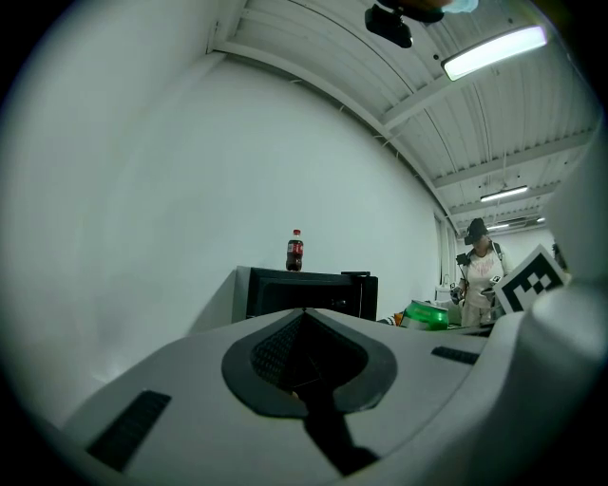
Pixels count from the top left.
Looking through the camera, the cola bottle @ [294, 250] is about 521mm away.
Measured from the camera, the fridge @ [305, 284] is 363mm away.
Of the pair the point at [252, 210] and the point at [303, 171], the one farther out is the point at [303, 171].
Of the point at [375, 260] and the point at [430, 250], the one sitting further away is the point at [430, 250].
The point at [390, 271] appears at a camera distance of 1208mm.
